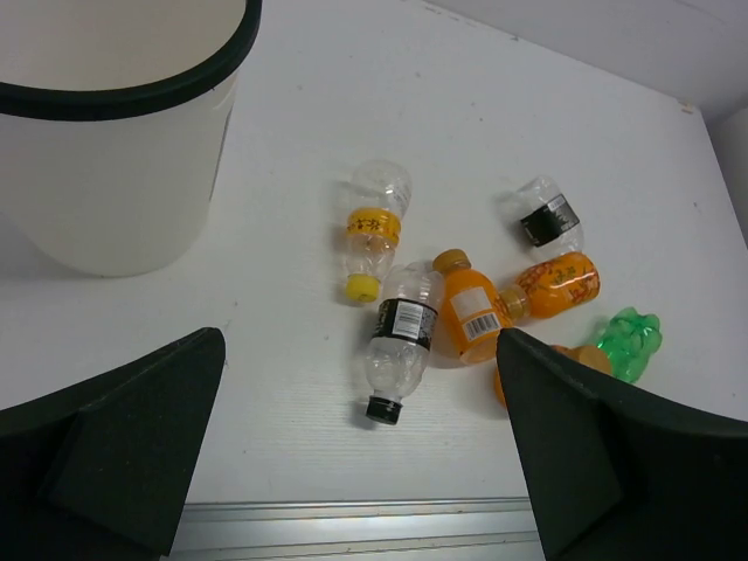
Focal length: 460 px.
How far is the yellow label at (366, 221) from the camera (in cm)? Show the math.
Real size ≈ 5.3 cm
Edge pixels: (348, 217), (400, 229)
Apparent size = √((400 − 348)² + (229 − 217)²) = 53 px
Depth = focal length × real size ÷ apparent size = 460 × 5.3 ÷ 53 = 46.0 cm
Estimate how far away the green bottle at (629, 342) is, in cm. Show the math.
Real size ≈ 6.0 cm
Edge pixels: (605, 327), (650, 356)
Apparent size = √((650 − 605)² + (356 − 327)²) = 54 px
Depth = focal length × real size ÷ apparent size = 460 × 6.0 ÷ 54 = 51.1 cm
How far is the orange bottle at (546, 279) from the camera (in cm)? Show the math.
Real size ≈ 5.9 cm
Edge pixels: (539, 263), (560, 311)
Apparent size = √((560 − 539)² + (311 − 263)²) = 52 px
Depth = focal length × real size ÷ apparent size = 460 × 5.9 ÷ 52 = 52.2 cm
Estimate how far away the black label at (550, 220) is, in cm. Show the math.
Real size ≈ 5.8 cm
Edge pixels: (528, 235), (571, 208)
Apparent size = √((571 − 528)² + (235 − 208)²) = 51 px
Depth = focal length × real size ÷ apparent size = 460 × 5.8 ÷ 51 = 52.3 cm
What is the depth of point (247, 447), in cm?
38.9
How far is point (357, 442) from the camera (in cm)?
42.2
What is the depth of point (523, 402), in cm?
12.4
